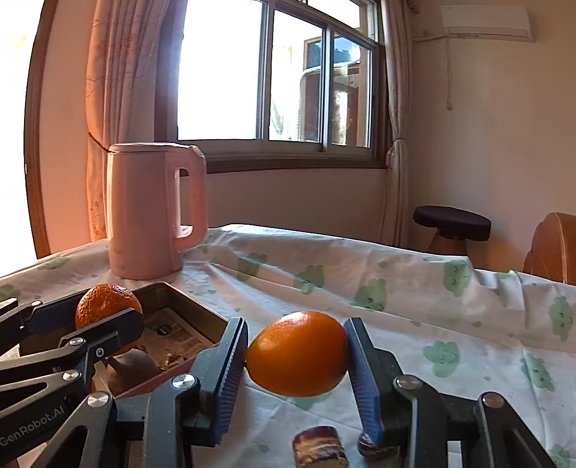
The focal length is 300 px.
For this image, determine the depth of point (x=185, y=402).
6.8cm.
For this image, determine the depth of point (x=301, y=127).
177.5cm.
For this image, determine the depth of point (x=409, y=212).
239.3cm.
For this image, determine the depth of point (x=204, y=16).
113.4cm.
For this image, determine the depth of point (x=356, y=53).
196.9cm.
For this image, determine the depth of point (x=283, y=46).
151.8cm.
